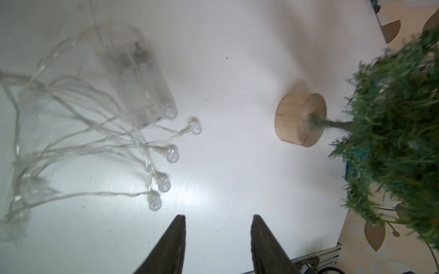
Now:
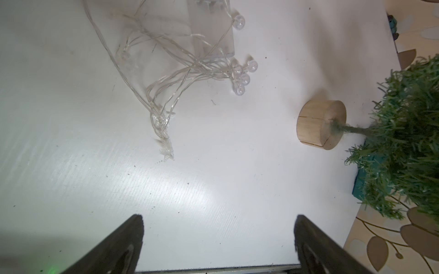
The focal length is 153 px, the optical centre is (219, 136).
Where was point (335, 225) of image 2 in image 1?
[330, 213]
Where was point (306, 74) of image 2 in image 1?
[279, 67]
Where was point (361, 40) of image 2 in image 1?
[339, 20]
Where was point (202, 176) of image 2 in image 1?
[170, 199]
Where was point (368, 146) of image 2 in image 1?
[351, 139]
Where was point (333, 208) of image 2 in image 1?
[326, 197]
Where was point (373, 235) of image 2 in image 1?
hidden
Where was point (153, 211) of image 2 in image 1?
[118, 247]
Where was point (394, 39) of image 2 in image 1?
[376, 12]
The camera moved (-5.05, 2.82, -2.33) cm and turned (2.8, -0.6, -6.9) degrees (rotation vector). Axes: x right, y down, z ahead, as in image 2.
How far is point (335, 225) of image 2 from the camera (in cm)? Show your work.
In image 1: (330, 213)
Lens distortion: small, but non-square pixels can throw off triangulation
Depth by eye ≈ 53.0 cm
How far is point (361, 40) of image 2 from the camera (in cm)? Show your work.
In image 1: (339, 20)
Lens distortion: small, but non-square pixels can throw off triangulation
Depth by eye ≈ 38.6 cm
